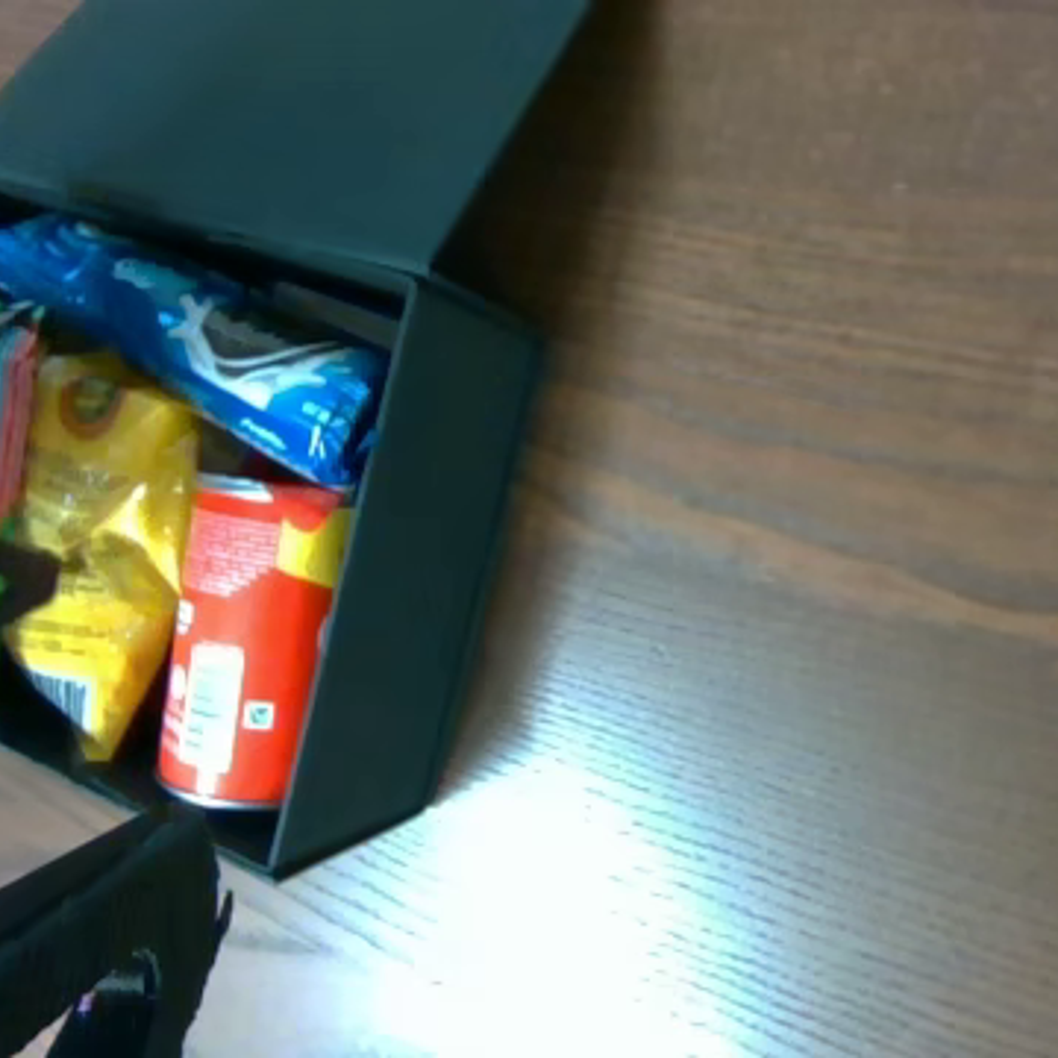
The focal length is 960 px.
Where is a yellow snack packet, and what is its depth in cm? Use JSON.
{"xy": [116, 430], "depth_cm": 30.0}
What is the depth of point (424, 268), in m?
0.258
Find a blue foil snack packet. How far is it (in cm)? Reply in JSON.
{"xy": [257, 365], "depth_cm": 27.8}
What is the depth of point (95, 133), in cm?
31.2
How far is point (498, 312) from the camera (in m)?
0.299
